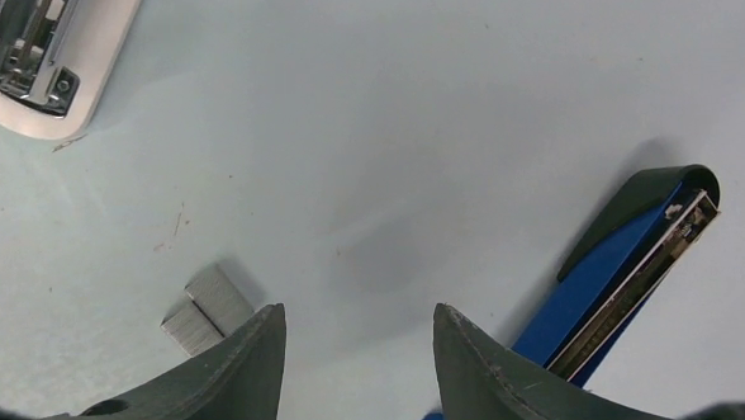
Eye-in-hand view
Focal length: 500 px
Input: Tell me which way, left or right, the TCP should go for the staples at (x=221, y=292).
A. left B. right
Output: A. left
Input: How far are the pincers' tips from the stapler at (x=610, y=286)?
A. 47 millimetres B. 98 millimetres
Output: B. 98 millimetres
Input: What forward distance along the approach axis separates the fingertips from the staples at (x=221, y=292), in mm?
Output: 16 millimetres
